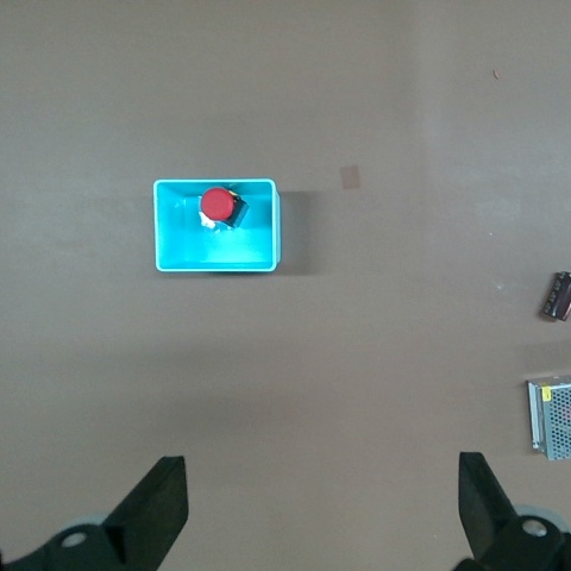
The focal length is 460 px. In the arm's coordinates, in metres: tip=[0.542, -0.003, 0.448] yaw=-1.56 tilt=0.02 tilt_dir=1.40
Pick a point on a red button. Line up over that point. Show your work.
Red button: at (217, 204)
Where the gripper would land: (355, 308)
Offset right in the image ≈ -0.156 m
Offset up in the image ≈ 0.134 m
Image right, in the arm's axes = (cos(yaw), sin(yaw)) = (cos(-1.56), sin(-1.56)) = (0.011, -1.000)
Image up, in the arm's axes = (-sin(yaw), cos(yaw)) = (1.000, 0.011)
Move = offset right · image right + offset up · image up = -0.156 · (0.011, -1.000) + 0.134 · (1.000, 0.011) = (0.132, 0.157) m
Goal = tip + move = (0.542, -0.003) + (0.132, 0.157) = (0.674, 0.154) m
Distance to move = √(0.132² + 0.157²) = 0.205 m
Already lined up (within 0.02 m)? 0.205 ≥ 0.02, so no
